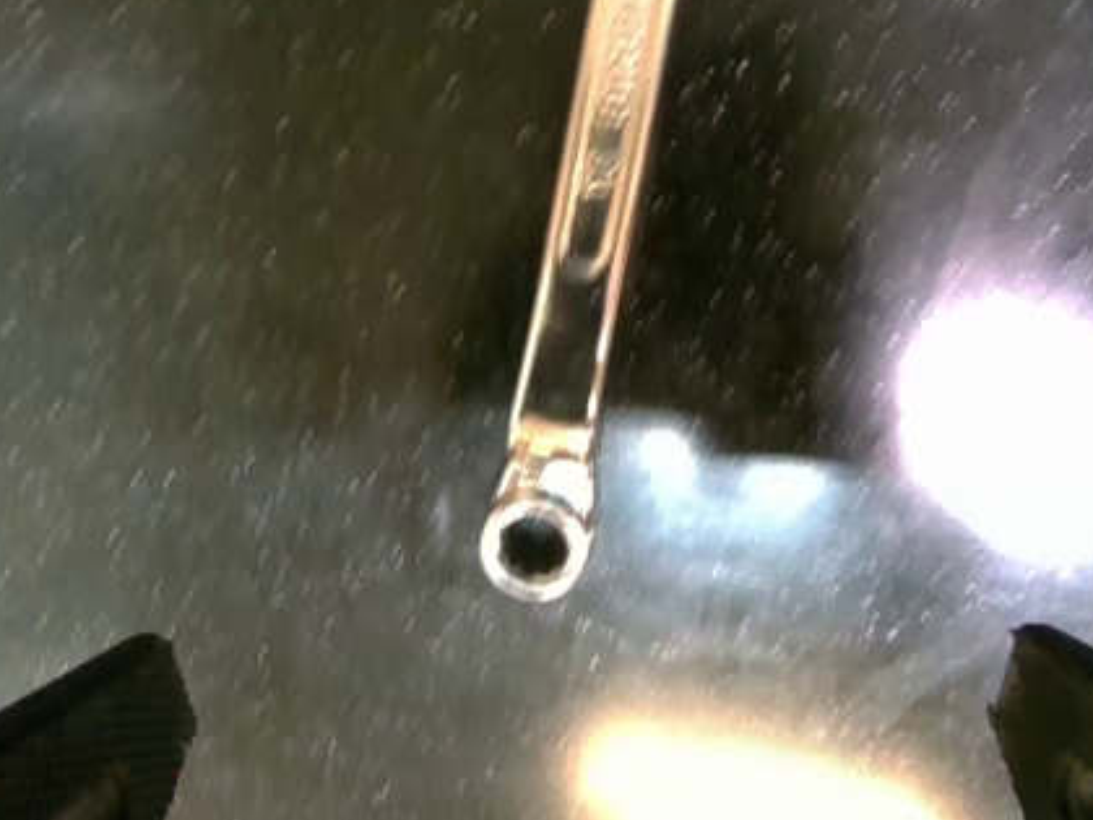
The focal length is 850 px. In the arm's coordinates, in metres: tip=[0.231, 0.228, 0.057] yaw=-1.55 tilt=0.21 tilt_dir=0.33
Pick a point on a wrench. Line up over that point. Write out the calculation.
Wrench: pixel (594, 243)
Spot straight below the gripper: (614, 496)
Offset right in the image ≈ -0.002 m
Offset up in the image ≈ 0.046 m
Image right, in the arm's axes = (cos(yaw), sin(yaw)) = (cos(-1.55), sin(-1.55)) = (0.021, -1.000)
Image up, in the arm's axes = (-sin(yaw), cos(yaw)) = (1.000, 0.021)
Move = offset right × image right + offset up × image up = -0.002 × (0.021, -1.000) + 0.046 × (1.000, 0.021) = (0.046, 0.003) m
Target = tip + move = (0.231, 0.228) + (0.046, 0.003) = (0.277, 0.231) m
Length of the move = √(0.046² + 0.003²) = 0.046 m
Lined up already (within 0.02 m)? 0.046 ≥ 0.02, so no
